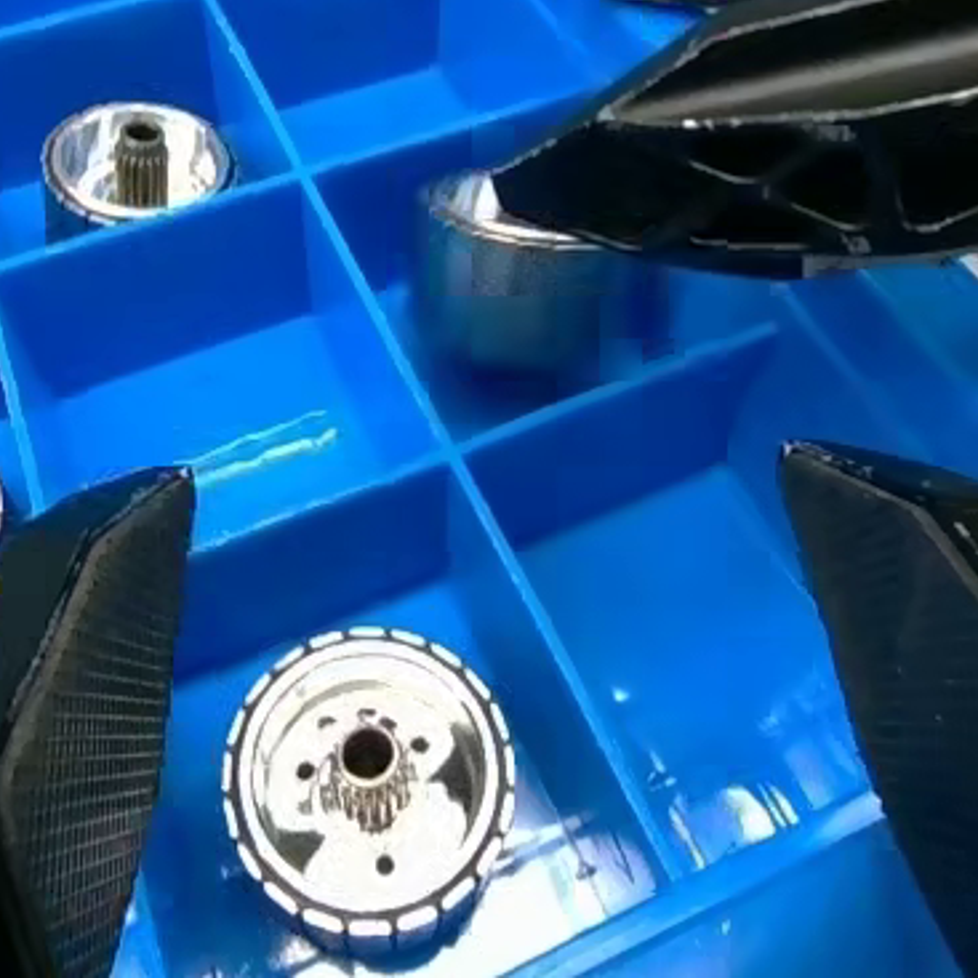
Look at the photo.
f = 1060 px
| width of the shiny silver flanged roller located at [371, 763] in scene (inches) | 1.5 |
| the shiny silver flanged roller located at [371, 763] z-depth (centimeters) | 13.5 |
